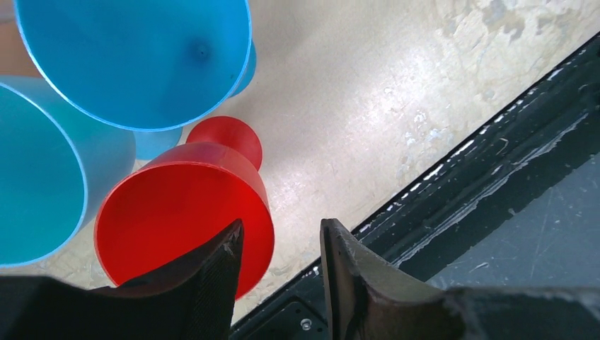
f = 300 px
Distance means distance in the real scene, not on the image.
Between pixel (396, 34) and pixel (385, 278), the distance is 26.6 centimeters.
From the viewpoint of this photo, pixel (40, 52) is 11.7 centimeters away.
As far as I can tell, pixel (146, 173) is 14.5 centimeters from the camera.
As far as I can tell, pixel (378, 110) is 30.5 centimeters from the camera.
